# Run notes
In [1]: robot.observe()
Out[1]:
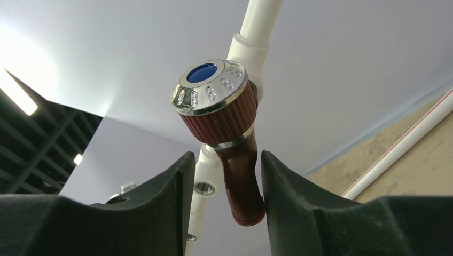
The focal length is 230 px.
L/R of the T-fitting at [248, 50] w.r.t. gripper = right
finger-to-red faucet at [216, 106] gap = 5.1cm
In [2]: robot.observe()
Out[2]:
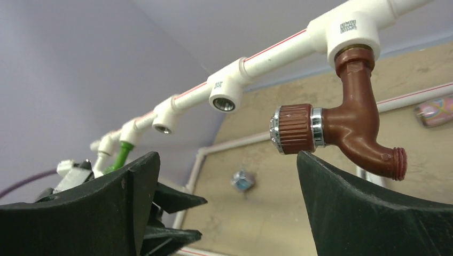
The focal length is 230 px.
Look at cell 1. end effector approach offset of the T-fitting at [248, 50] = 8.8cm
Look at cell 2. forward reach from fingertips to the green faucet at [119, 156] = 17.0cm
